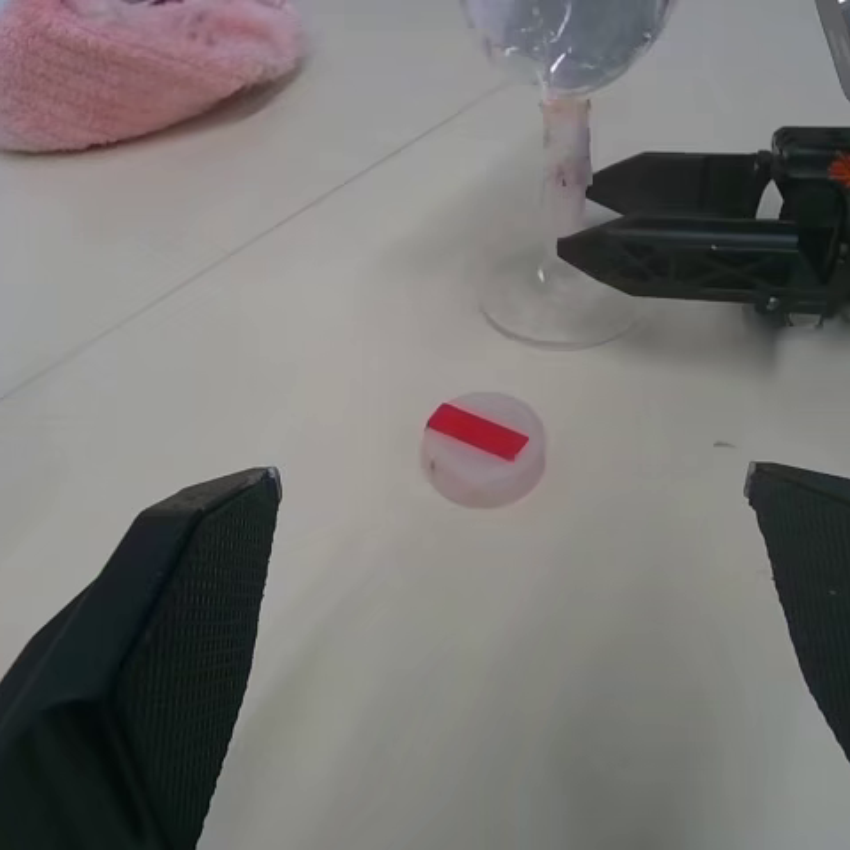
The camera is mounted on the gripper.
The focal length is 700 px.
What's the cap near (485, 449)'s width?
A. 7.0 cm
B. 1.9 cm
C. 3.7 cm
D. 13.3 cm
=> C. 3.7 cm
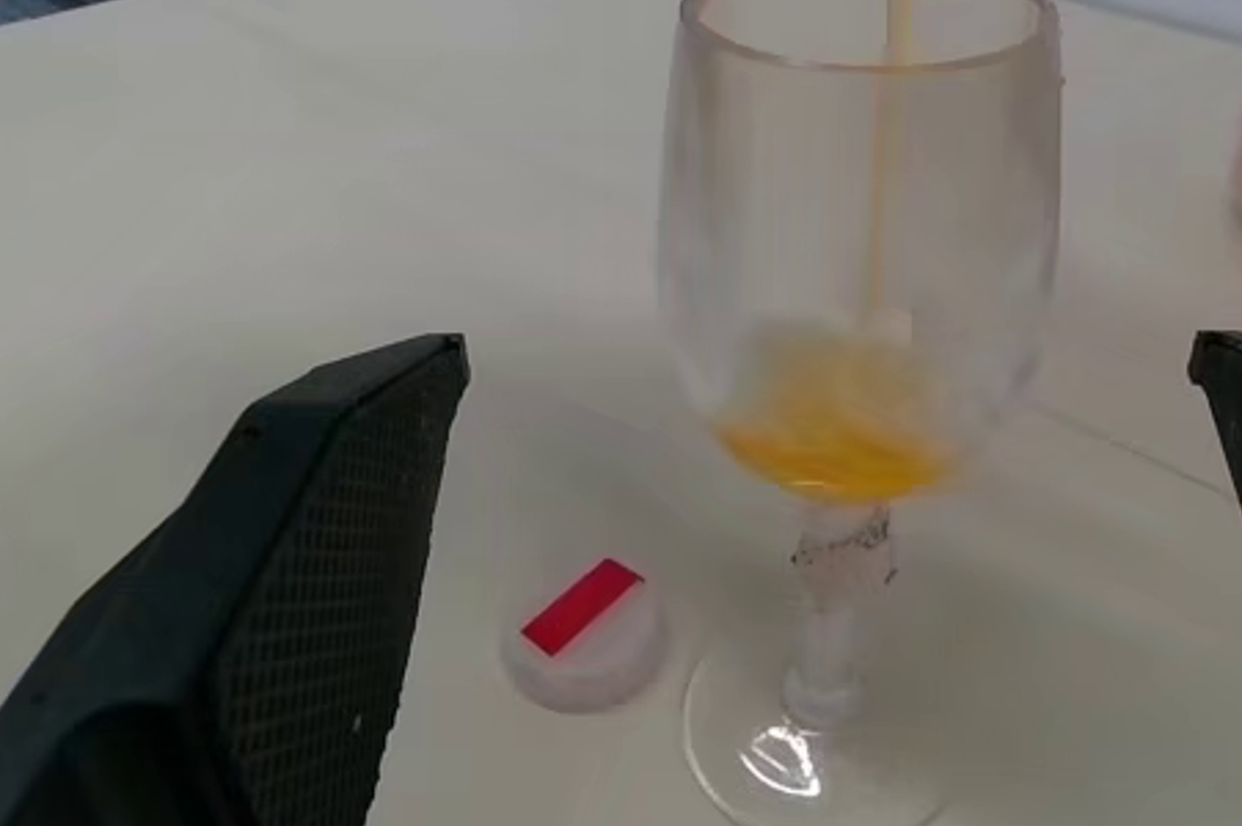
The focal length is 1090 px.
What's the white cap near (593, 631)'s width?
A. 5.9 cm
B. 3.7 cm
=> B. 3.7 cm
